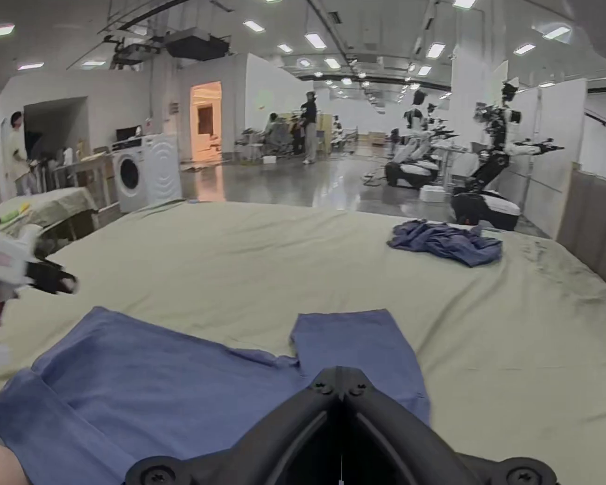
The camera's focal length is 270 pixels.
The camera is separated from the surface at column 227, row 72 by 6.43 metres.
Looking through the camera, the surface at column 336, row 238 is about 0.81 metres away.
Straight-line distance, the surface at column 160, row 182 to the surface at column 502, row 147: 3.58 metres.
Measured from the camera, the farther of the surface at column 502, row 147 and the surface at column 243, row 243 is the surface at column 502, row 147.
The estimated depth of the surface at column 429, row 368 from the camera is 0.33 metres.
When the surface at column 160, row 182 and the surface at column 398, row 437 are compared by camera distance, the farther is the surface at column 160, row 182.
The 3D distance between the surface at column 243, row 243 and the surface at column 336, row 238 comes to 0.28 metres.
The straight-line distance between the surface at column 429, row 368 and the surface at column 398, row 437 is 0.34 metres.
